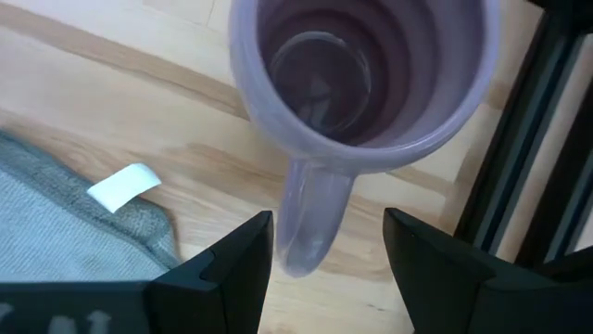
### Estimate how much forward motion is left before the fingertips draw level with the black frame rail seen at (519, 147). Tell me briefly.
It's 3.9in.

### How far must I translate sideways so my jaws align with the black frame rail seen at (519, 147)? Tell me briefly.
That's 5.4in to the right.

